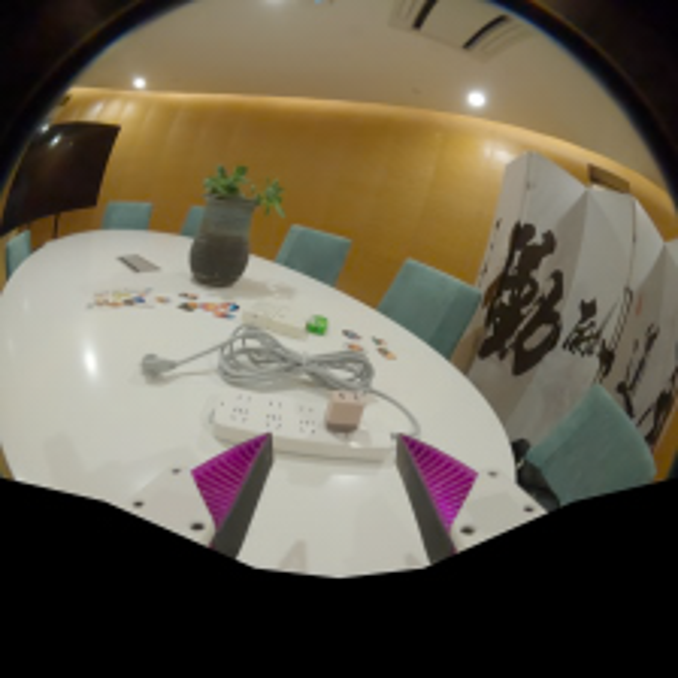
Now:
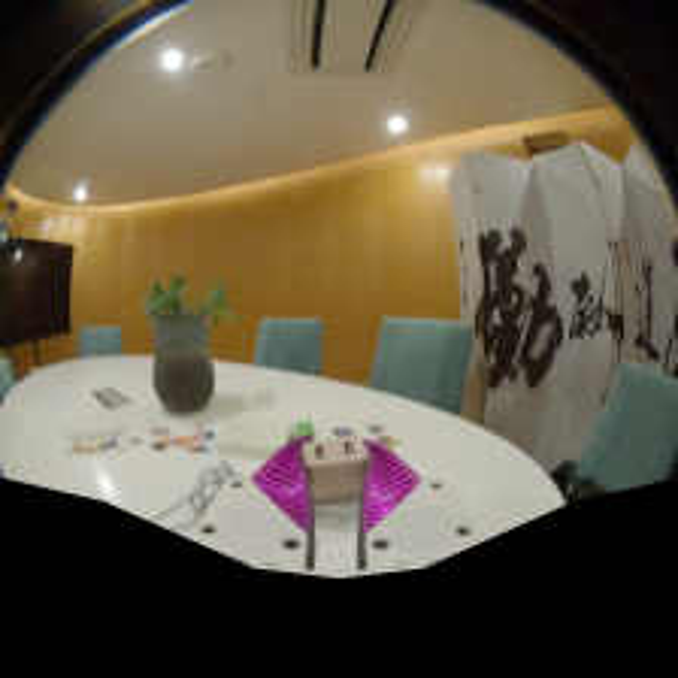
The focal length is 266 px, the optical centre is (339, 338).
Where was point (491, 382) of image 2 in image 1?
[482, 352]
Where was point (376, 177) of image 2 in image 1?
[441, 134]
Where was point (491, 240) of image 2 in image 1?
[525, 231]
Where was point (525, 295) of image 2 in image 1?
[537, 290]
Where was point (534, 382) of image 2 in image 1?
[518, 370]
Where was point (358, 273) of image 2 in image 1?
[394, 212]
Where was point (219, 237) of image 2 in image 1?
[270, 140]
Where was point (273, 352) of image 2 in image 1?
[296, 257]
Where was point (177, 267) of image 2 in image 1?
[219, 159]
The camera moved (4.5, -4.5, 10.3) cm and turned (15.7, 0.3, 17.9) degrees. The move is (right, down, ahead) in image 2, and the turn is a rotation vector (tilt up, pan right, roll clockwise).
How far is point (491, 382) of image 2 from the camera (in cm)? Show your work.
Match in image 1: (482, 352)
Lens distortion: too large to triangulate
Estimated depth ~ 109.1 cm
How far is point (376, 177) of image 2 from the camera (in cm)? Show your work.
Match in image 1: (441, 134)
Lens distortion: too large to triangulate
Estimated depth ~ 240.3 cm
